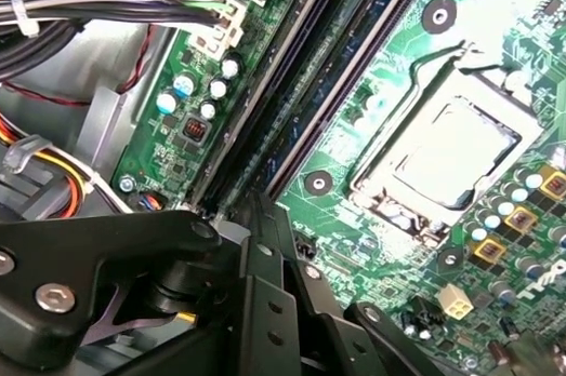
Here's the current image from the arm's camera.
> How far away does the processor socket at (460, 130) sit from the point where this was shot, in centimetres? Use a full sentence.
The processor socket at (460, 130) sits 16.7 cm from the camera.
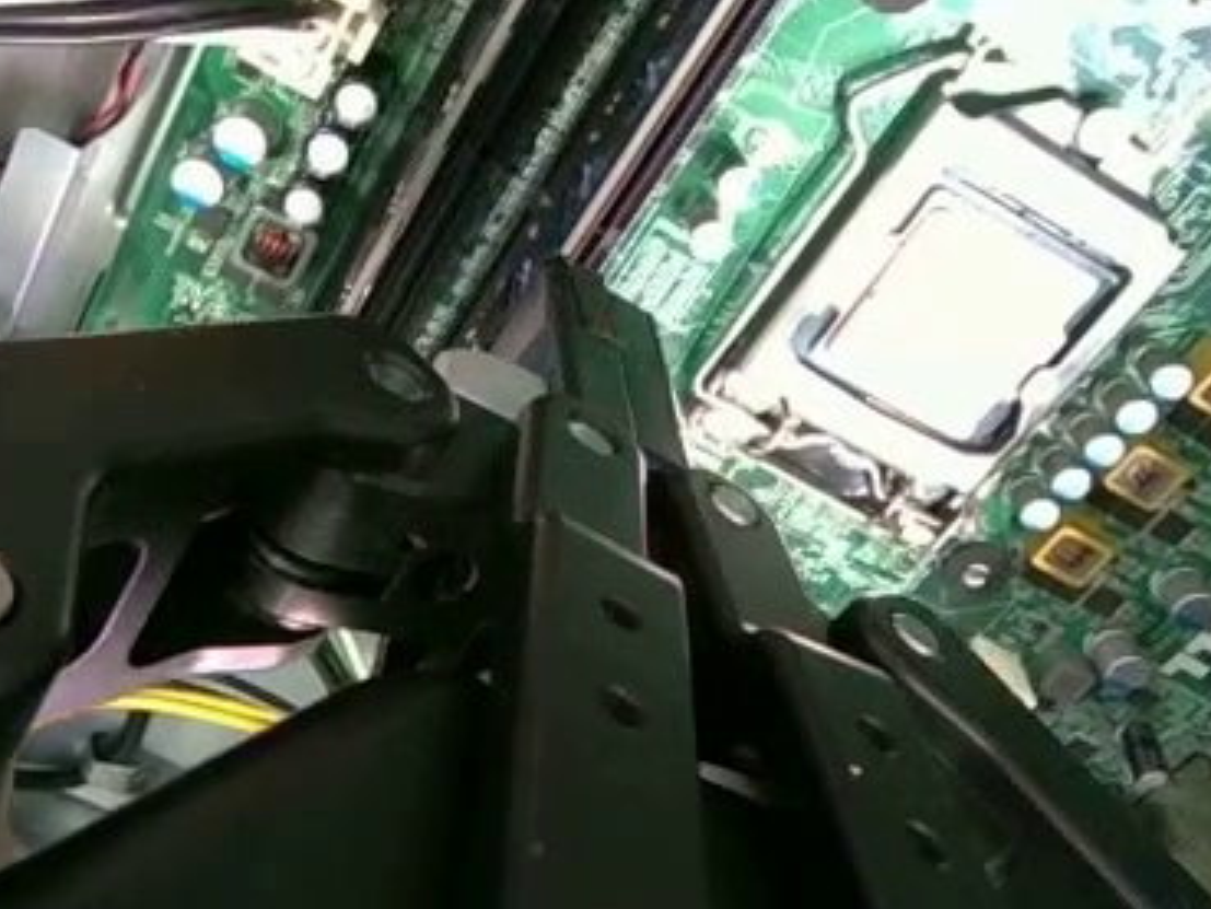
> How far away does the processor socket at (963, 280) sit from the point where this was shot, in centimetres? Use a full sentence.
The processor socket at (963, 280) sits 19.6 cm from the camera.
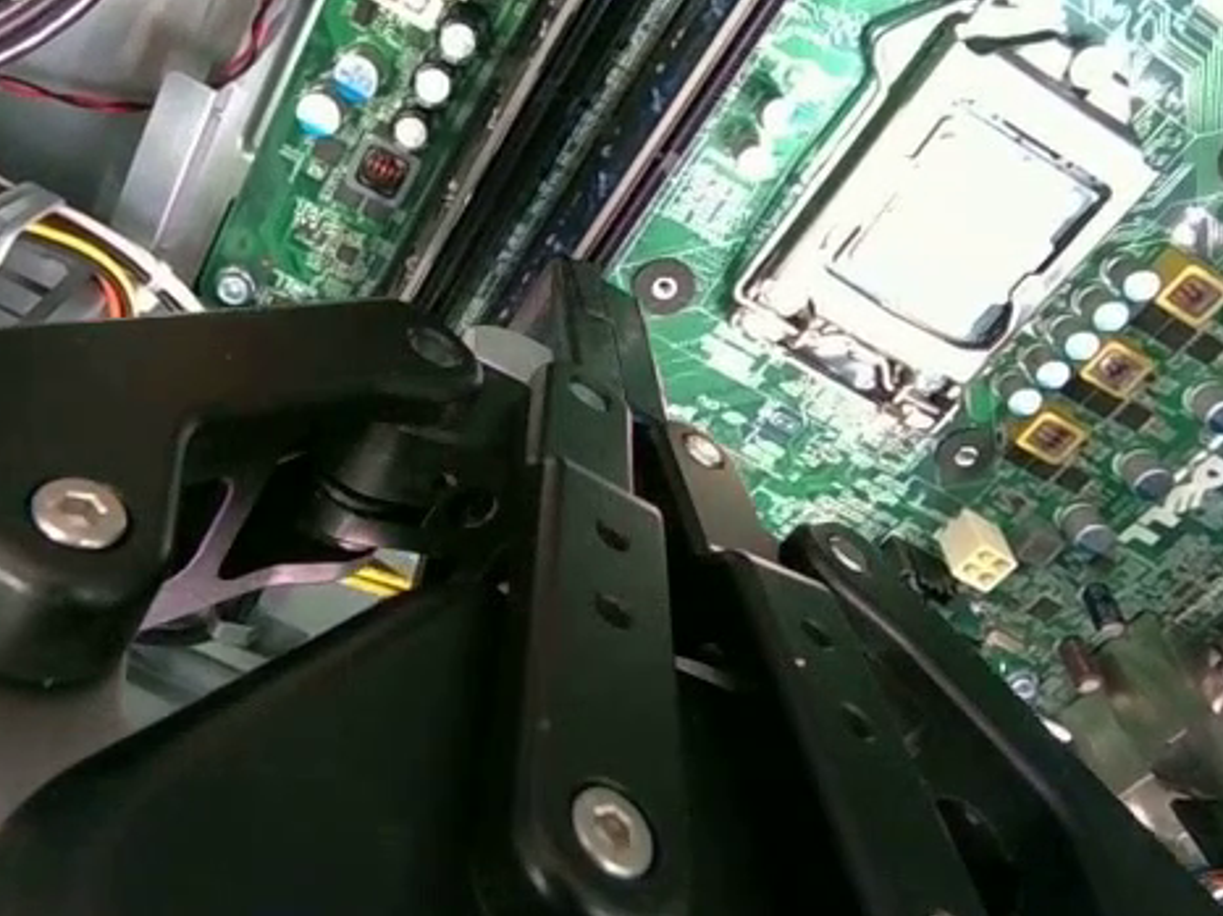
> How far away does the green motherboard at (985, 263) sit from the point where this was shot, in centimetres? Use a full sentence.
The green motherboard at (985, 263) sits 19.0 cm from the camera.
